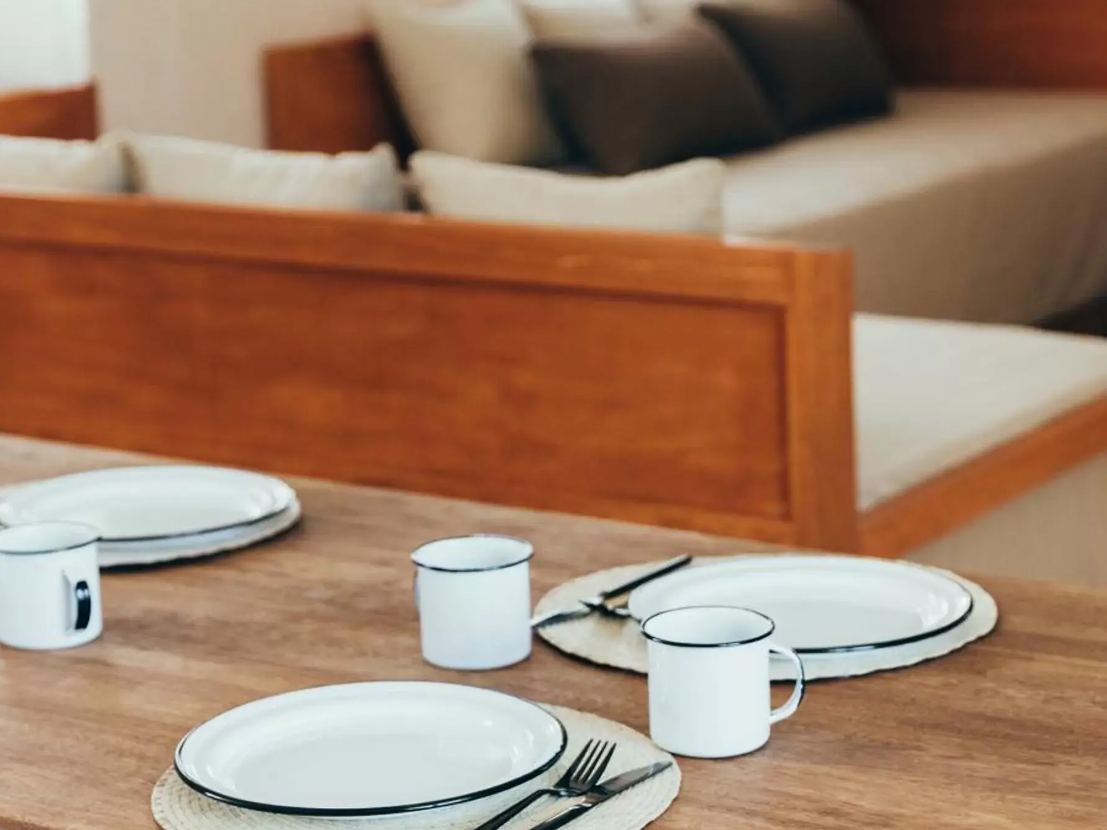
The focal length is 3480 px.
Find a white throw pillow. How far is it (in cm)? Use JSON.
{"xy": [573, 195], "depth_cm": 432.9}
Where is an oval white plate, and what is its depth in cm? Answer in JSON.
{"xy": [370, 748], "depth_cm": 245.7}
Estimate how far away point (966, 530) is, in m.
4.54
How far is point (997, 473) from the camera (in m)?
4.52
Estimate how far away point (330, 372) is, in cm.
453.3
